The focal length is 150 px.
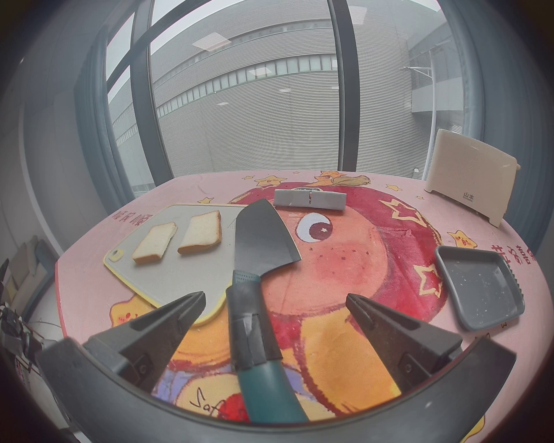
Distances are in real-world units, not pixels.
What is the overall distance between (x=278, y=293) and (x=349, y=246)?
99mm

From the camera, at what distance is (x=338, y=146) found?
69.2 cm

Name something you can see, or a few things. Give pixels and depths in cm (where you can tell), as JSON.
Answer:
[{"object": "grey plate", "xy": [482, 285]}, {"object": "knife", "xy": [265, 237], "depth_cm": 17.8}]

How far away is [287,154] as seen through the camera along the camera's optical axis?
0.802m

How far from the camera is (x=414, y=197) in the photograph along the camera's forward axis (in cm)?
25.6

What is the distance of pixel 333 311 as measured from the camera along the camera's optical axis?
0.353 ft

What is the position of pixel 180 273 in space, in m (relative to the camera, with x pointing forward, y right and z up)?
(0.146, -0.107, -0.057)

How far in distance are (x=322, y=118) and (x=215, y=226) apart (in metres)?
0.753

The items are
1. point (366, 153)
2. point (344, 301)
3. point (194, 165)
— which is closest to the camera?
point (344, 301)

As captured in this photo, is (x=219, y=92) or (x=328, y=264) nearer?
(x=328, y=264)

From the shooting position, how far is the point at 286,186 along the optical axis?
13.70 inches

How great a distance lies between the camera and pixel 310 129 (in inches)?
27.22

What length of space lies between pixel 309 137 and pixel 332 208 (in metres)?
0.651

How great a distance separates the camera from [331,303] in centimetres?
11.3

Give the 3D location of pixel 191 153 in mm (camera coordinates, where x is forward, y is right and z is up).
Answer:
(973, -636, 516)

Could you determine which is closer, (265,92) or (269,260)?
(269,260)

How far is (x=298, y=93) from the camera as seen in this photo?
1.978 ft

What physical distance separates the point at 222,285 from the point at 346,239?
0.149 m
